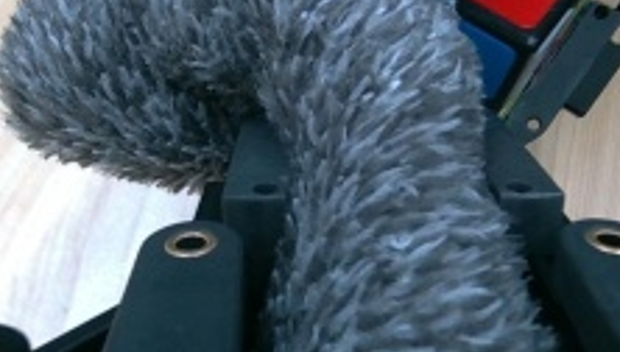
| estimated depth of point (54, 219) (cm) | 21.7 |
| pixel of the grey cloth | (347, 149) |
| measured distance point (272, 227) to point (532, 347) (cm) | 3.6 |
